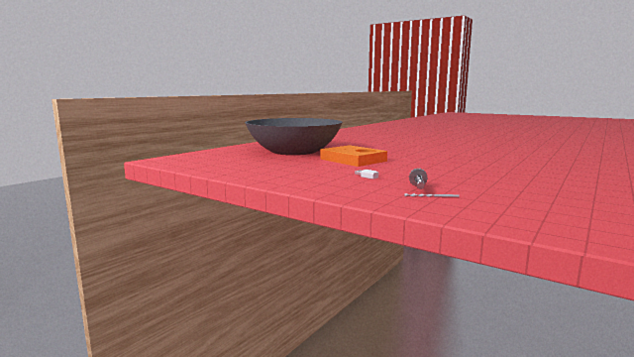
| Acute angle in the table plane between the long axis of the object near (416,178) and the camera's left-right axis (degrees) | 80 |
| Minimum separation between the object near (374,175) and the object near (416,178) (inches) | 2.1 |
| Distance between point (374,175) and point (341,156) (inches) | 4.9 |
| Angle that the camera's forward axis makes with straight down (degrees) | 77 |
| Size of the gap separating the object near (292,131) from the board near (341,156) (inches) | 0.9 |
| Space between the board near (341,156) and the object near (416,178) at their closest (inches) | 5.4 |
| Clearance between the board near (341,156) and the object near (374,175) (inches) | 2.3 |
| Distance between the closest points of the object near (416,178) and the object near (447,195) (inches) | 0.3 |
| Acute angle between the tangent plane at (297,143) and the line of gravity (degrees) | 40 |
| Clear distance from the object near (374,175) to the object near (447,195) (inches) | 3.6 |
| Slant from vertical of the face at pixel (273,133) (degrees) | 27 |
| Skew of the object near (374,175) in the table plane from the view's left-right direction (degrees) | 44 |
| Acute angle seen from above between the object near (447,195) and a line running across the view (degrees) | 4 |
